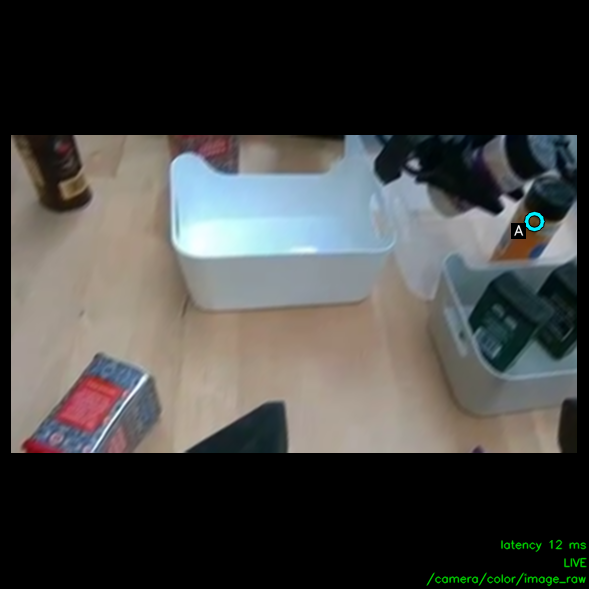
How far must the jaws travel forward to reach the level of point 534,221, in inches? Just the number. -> 16.3
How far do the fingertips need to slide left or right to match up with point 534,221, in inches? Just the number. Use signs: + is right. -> +5.9
